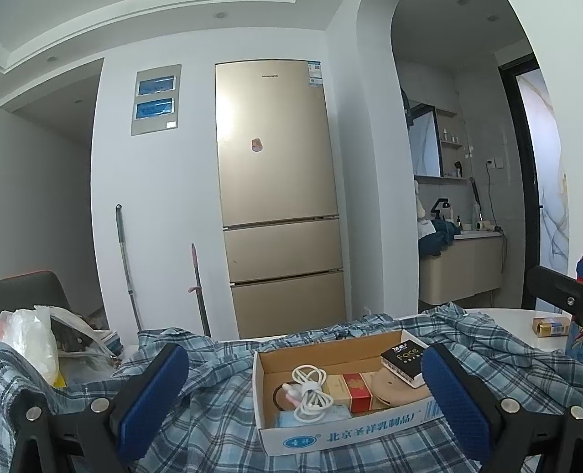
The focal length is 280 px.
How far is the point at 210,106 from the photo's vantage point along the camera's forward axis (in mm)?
1619

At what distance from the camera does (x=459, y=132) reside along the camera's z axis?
1963 mm

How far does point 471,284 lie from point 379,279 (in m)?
0.678

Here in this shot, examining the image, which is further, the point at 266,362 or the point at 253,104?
the point at 253,104

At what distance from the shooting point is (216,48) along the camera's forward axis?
5.261 ft

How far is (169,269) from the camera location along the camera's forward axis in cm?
160.3

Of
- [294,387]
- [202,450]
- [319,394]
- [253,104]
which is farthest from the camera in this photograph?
[253,104]

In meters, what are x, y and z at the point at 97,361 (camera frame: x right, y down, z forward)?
(-0.330, 0.197, 0.352)

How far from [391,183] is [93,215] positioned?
1816 millimetres

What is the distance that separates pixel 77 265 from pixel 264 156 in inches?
116.03

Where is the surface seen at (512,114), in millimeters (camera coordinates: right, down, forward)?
(1617, -976, 1467)

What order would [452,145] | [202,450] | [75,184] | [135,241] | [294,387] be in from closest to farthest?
[202,450], [294,387], [135,241], [452,145], [75,184]

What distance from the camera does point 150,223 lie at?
1.576 metres

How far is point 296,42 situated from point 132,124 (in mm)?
1271

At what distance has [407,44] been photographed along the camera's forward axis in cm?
166.8

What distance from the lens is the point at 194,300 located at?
1.635 metres

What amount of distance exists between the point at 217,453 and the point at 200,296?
1193 mm

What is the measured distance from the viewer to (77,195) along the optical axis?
2808mm

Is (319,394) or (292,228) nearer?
(319,394)

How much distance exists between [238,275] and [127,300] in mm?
924

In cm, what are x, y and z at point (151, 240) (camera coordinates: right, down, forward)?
(-86.2, 1.1, 157.8)

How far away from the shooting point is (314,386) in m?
0.281
